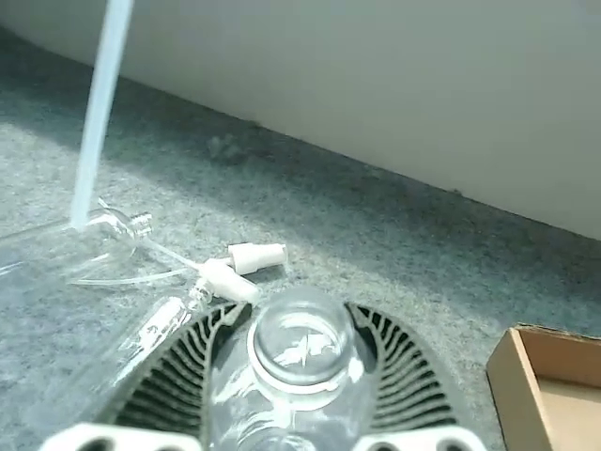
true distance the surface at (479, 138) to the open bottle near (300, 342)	37.5 centimeters
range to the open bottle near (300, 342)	11.0 centimeters
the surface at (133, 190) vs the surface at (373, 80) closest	the surface at (133, 190)
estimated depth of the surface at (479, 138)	42.3 centimeters
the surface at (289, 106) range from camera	48.4 centimeters
